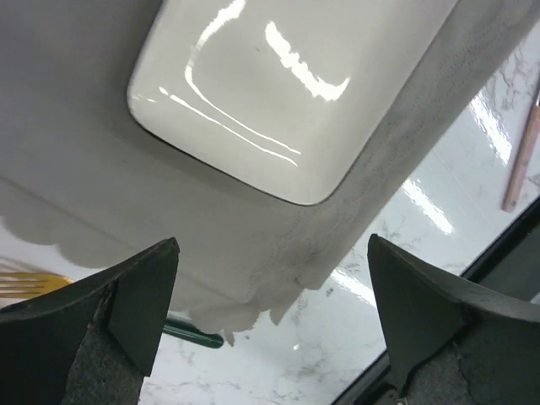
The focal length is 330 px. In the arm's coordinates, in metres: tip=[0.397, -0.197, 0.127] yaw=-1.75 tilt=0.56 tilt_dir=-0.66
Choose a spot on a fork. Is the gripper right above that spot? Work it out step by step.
Fork: at (29, 284)
Going straight down, the gripper lands at: (232, 174)
Error right in the image ≈ -0.152 m
Error up in the image ≈ -0.069 m
Image right, in the arm's axes = (cos(yaw), sin(yaw)) = (cos(-1.75), sin(-1.75)) = (-0.178, -0.984)
Image up, in the arm's axes = (-sin(yaw), cos(yaw)) = (0.984, -0.178)
Move = error right × image right + error up × image up = -0.152 × (-0.178, -0.984) + (-0.069) × (0.984, -0.178) = (-0.041, 0.162) m
Goal = tip + move = (0.397, -0.197) + (-0.041, 0.162) = (0.356, -0.035) m
Distance to move = √((-0.041)² + 0.162²) = 0.167 m
Lined up (within 0.02 m)? 0.167 ≥ 0.02, so no
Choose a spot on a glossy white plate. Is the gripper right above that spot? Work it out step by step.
Glossy white plate: at (274, 90)
Going straight down, the gripper lands at: (232, 174)
Error right in the image ≈ 0.030 m
Error up in the image ≈ 0.059 m
Image right, in the arm's axes = (cos(yaw), sin(yaw)) = (cos(-1.75), sin(-1.75)) = (-0.178, -0.984)
Image up, in the arm's axes = (-sin(yaw), cos(yaw)) = (0.984, -0.178)
Move = error right × image right + error up × image up = 0.030 × (-0.178, -0.984) + 0.059 × (0.984, -0.178) = (0.053, -0.040) m
Goal = tip + move = (0.397, -0.197) + (0.053, -0.040) = (0.450, -0.237) m
Distance to move = √(0.053² + (-0.040)²) = 0.066 m
Lined up (within 0.02 m)? 0.066 ≥ 0.02, so no
